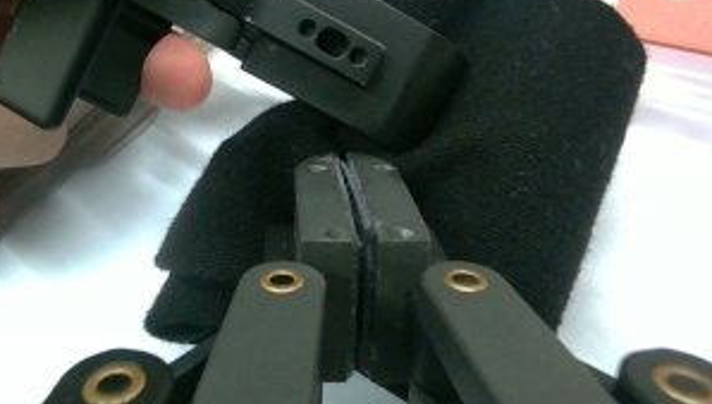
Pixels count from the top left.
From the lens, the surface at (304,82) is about 9.6 centimetres away.
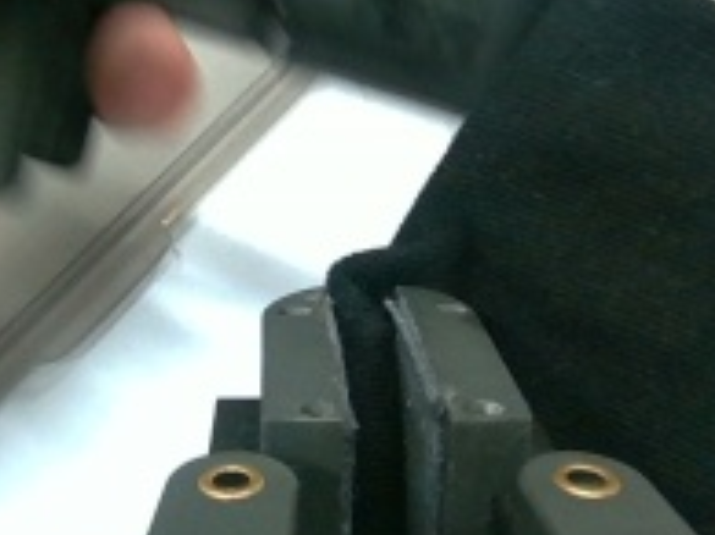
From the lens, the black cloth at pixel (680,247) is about 9.1 centimetres away.
